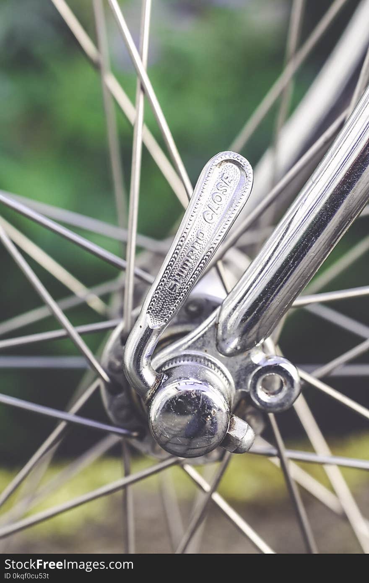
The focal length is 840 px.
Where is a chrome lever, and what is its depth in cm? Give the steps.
Pixel: (191, 378)
Edge pixels: (177, 454), (214, 156)
Size in pixels = √((214 - 177)² + (454 - 156)²) = 300 px
Actual size ≈ 7.1 cm
Distance = focal length × actual size / size in pixels = 840 × 7.1 / 300 = 19.9 cm
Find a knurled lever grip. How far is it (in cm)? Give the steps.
Pixel: (186, 260)
Edge pixels: (131, 382), (237, 155)
Size in pixels = √((237 - 131)² + (382 - 155)²) = 251 px
Actual size ≈ 5.7 cm
Distance = focal length × actual size / size in pixels = 840 × 5.7 / 251 = 19.1 cm
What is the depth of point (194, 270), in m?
0.189
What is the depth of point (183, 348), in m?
0.210
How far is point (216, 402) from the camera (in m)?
0.201
